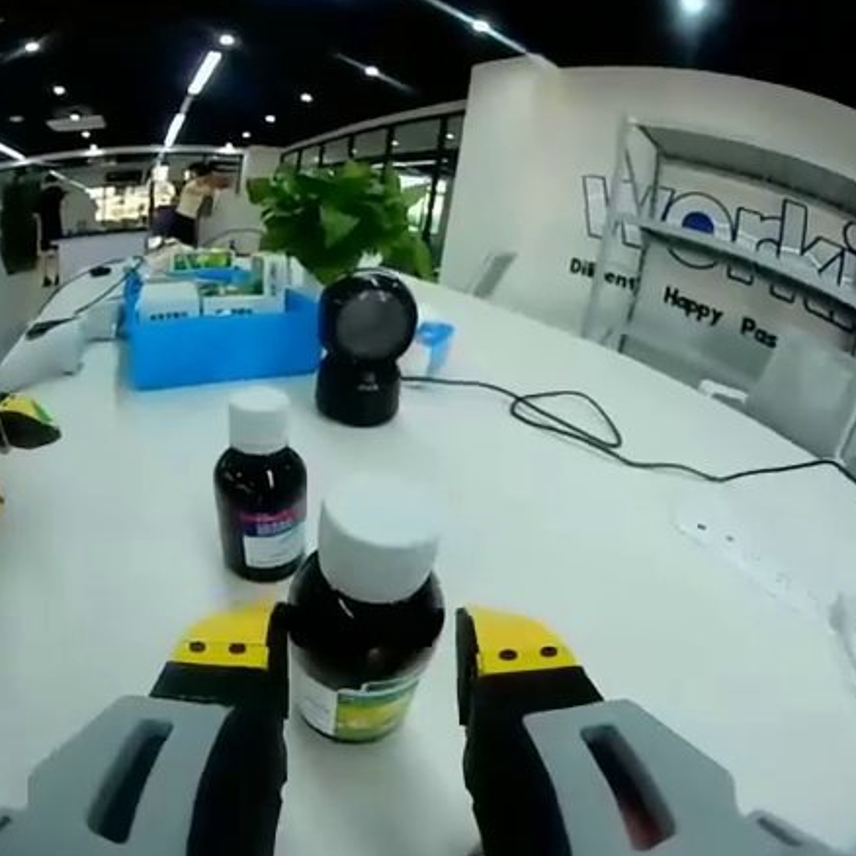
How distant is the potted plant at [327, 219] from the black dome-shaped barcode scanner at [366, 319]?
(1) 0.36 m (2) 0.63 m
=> (1) 0.36 m
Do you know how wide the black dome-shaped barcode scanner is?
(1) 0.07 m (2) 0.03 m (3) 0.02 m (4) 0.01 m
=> (1) 0.07 m
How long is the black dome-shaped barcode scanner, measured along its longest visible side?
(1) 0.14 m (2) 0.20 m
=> (1) 0.14 m
